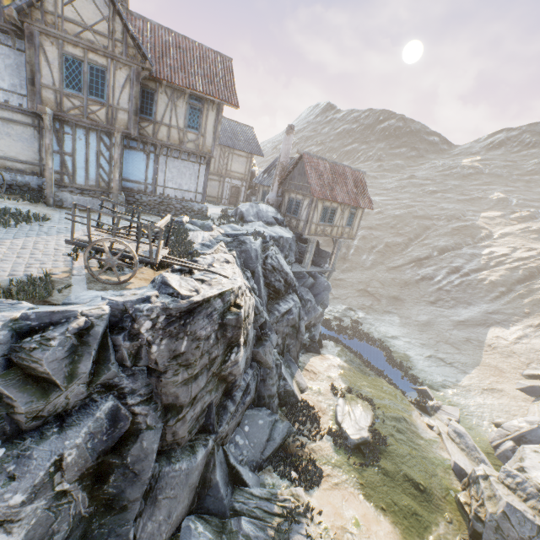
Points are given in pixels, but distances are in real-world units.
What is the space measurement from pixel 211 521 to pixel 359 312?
27.7 metres

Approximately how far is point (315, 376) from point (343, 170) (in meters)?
17.0

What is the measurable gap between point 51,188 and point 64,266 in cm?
790

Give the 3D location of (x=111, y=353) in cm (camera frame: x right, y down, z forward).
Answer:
(-322, 169, 549)

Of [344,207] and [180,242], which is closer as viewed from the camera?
[180,242]

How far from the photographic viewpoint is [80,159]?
12.9 metres

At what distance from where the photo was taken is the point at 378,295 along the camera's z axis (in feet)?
118

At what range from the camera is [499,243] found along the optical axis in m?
44.0

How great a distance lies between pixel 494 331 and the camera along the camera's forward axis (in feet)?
95.3

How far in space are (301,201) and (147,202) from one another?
1131 cm

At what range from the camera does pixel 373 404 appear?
1633 cm

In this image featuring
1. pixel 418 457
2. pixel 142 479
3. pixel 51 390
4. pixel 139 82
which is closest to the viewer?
pixel 51 390

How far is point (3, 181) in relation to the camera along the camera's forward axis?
12.8 m

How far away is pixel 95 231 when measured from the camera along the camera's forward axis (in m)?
7.45

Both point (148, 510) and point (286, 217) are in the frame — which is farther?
point (286, 217)

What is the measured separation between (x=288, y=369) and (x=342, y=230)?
13.2m

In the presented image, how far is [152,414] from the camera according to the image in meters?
6.23

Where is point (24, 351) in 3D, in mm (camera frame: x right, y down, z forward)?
(-4082, 1356, 4496)

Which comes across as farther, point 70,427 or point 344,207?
point 344,207

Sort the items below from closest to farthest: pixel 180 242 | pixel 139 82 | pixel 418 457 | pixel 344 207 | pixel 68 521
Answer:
pixel 68 521 < pixel 180 242 < pixel 139 82 < pixel 418 457 < pixel 344 207

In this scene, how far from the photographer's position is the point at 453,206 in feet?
194

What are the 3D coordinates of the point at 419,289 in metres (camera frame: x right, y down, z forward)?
(20.35, 2.69, 36.69)

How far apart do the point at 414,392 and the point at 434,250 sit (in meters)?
30.9
